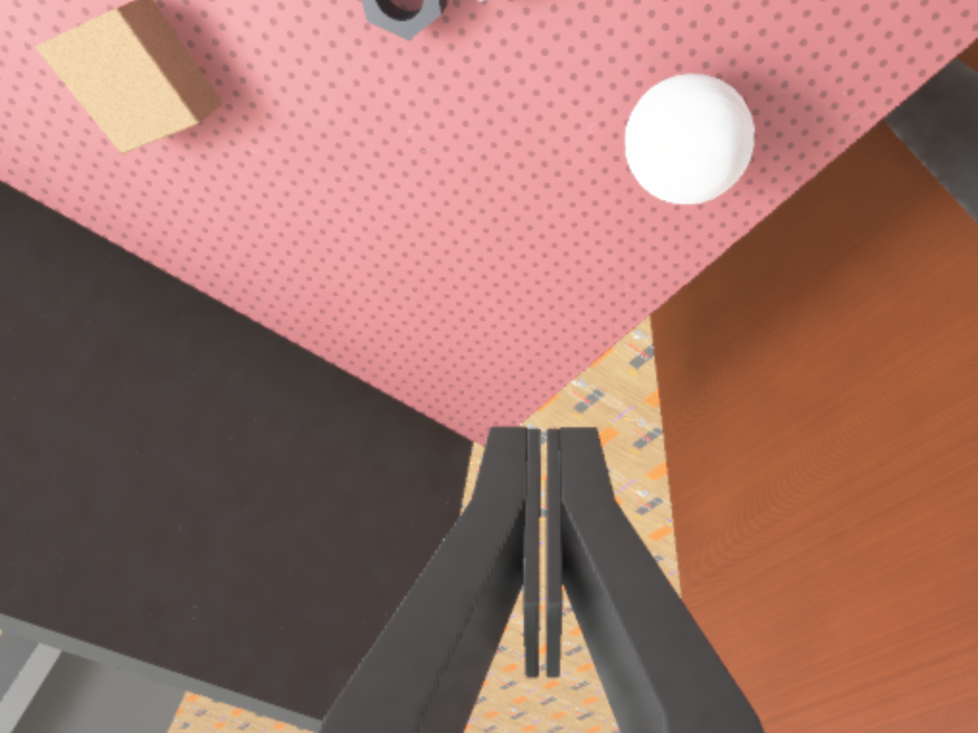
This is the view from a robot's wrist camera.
### Must the jaws be moved left so they line up with the box located at (131, 75)? (yes/no)
Yes

### What distance is the ball located at (690, 139) from the robot's fingertips, in cm?
23.6 cm

### Left/right offset of point (64, 591) with respect to the end effector, in cm?
Left 26.2 cm

